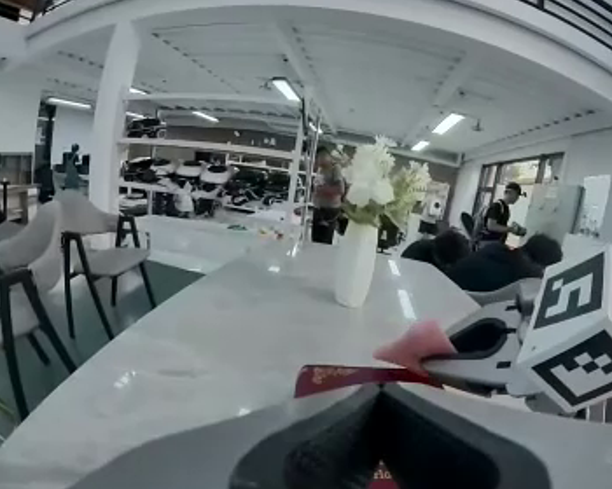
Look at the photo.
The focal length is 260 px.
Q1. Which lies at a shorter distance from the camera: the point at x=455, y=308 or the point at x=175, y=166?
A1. point at x=455, y=308

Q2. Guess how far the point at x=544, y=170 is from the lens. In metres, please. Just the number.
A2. 2.99

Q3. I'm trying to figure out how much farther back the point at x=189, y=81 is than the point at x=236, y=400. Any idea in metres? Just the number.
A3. 4.29

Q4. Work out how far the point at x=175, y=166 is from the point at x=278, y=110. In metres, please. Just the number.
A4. 1.16

